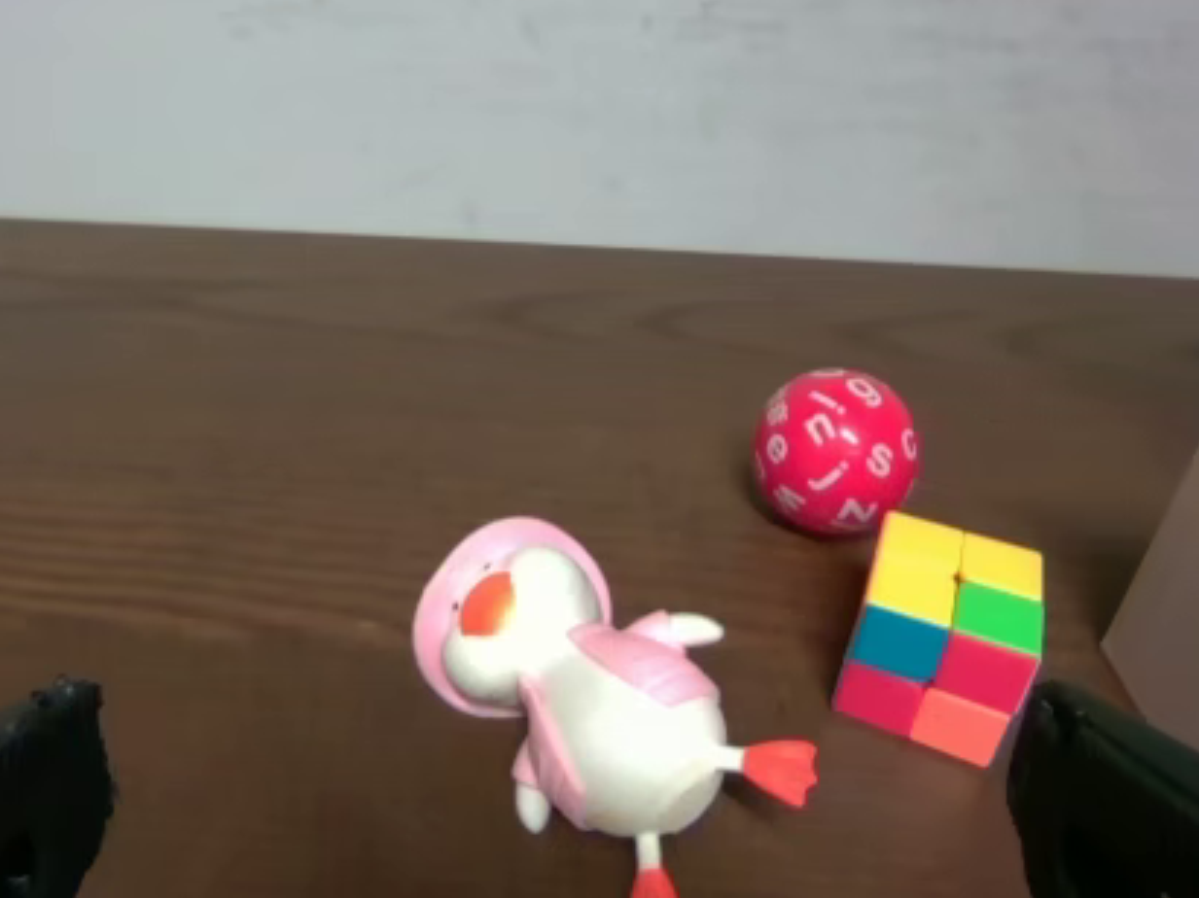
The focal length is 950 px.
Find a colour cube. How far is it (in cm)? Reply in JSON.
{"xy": [943, 648], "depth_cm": 27.3}
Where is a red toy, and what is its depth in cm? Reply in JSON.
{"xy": [835, 444], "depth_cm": 34.5}
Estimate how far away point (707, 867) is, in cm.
25.8
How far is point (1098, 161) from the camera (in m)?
0.572
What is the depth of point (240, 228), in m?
0.609
